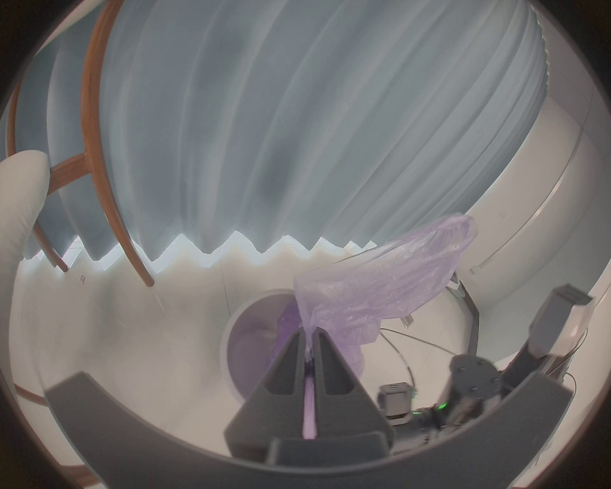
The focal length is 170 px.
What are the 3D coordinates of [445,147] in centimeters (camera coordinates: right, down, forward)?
(59.1, -40.9, 49.7)

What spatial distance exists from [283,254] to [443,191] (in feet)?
3.220

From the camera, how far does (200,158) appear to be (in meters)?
0.292

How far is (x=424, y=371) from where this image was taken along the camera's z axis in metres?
0.571

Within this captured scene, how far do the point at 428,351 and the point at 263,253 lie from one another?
3.277ft

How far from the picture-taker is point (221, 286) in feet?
1.566

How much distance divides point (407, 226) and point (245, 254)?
0.988m

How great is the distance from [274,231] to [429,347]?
1022 millimetres

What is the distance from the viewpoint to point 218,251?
21.48 inches

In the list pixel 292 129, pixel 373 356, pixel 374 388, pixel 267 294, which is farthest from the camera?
pixel 373 356

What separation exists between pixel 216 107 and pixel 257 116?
0.089 m

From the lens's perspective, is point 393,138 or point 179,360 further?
point 393,138

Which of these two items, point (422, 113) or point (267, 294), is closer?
point (267, 294)

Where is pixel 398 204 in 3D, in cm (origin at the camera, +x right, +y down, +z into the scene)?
(45.6, -19.6, 72.7)

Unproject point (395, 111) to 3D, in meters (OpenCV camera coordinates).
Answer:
(0.253, -0.374, 0.346)

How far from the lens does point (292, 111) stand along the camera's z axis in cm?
32.2

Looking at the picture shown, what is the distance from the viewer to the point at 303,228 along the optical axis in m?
0.667

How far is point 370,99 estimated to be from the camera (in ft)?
1.114

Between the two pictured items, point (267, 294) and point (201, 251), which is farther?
point (201, 251)

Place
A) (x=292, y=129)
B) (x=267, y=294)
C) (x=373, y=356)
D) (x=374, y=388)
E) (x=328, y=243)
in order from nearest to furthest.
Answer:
(x=267, y=294) < (x=292, y=129) < (x=374, y=388) < (x=373, y=356) < (x=328, y=243)

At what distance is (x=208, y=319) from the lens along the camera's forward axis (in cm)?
39.8

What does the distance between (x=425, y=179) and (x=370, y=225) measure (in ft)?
1.149

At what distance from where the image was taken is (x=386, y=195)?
24.19 inches
